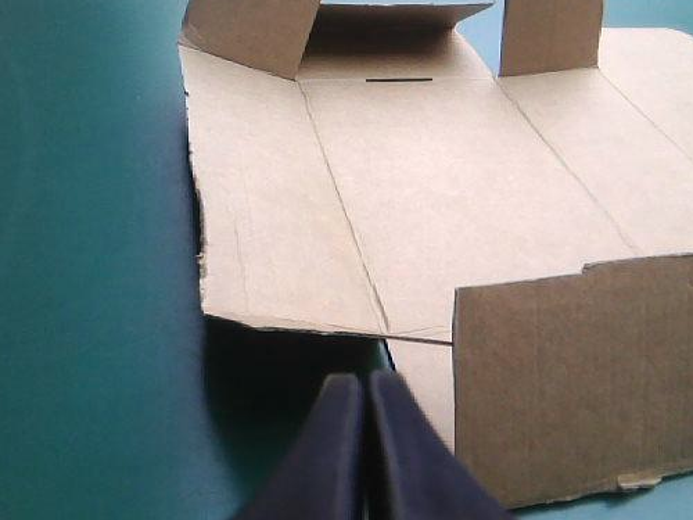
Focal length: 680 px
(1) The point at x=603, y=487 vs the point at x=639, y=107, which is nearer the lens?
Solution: The point at x=603, y=487.
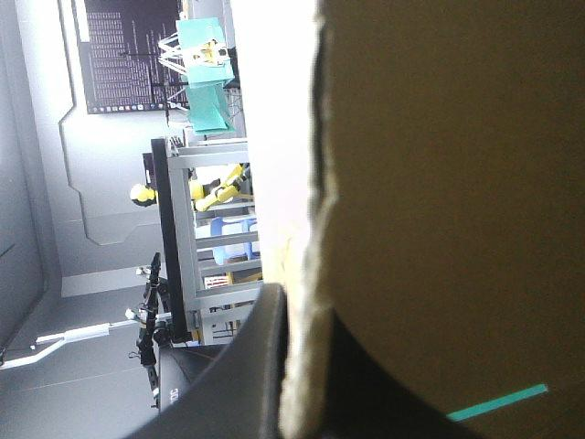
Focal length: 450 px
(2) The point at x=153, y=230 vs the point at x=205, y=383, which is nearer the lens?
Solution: The point at x=205, y=383.
